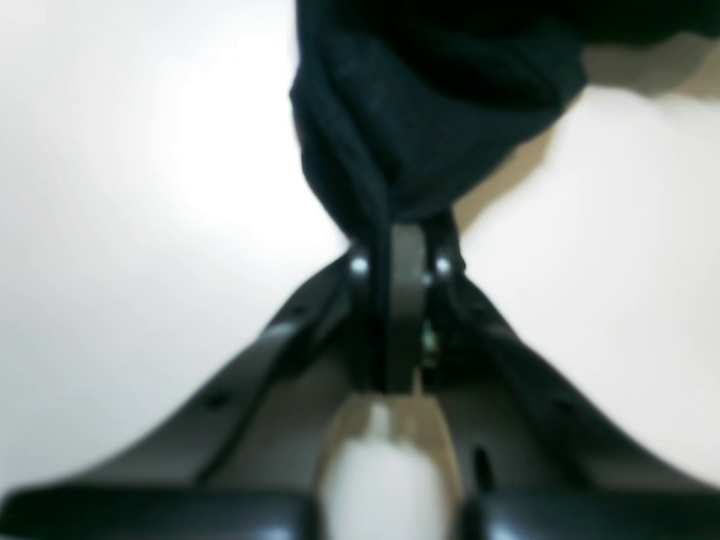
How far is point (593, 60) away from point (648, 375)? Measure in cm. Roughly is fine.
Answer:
Roughly 12 centimeters in a straight line.
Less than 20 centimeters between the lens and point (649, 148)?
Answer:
yes
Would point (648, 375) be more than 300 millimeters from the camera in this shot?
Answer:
no
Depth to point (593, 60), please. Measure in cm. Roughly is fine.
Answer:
It's 16 centimeters away.
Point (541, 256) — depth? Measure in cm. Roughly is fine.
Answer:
Roughly 14 centimeters.
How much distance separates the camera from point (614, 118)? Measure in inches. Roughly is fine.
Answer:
I'd estimate 6 inches.
